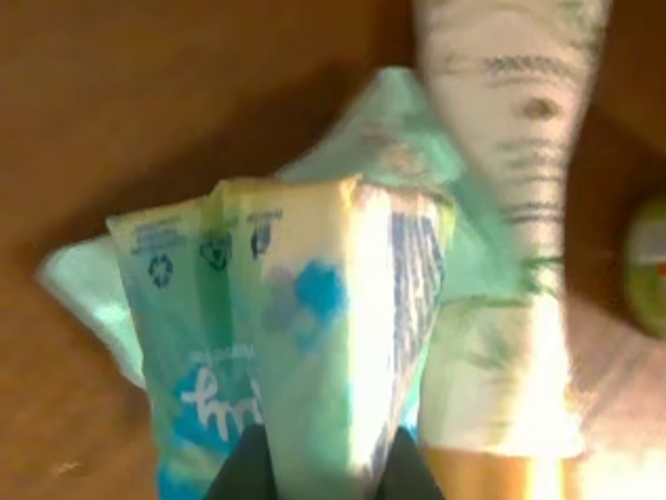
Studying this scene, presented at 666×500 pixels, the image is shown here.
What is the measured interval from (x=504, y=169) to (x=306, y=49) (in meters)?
0.081

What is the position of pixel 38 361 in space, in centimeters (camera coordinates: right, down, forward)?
(-9.0, 3.4, 20.9)

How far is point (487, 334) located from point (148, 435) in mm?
109

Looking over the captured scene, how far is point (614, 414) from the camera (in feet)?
0.863

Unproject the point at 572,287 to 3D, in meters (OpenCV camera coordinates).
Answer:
(0.091, 0.014, 0.262)

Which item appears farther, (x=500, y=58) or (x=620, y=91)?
(x=620, y=91)

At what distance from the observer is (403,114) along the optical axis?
22.1cm

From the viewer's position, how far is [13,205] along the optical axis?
0.688ft

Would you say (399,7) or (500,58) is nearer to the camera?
(500,58)

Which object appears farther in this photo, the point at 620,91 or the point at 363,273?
the point at 620,91

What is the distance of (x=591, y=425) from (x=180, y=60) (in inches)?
7.85

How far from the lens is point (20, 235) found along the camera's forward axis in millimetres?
210

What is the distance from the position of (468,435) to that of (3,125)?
0.564 ft

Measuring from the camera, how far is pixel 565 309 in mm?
260

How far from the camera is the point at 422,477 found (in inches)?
3.08

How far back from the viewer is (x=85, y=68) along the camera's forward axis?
0.716 ft

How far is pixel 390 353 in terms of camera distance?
0.269ft
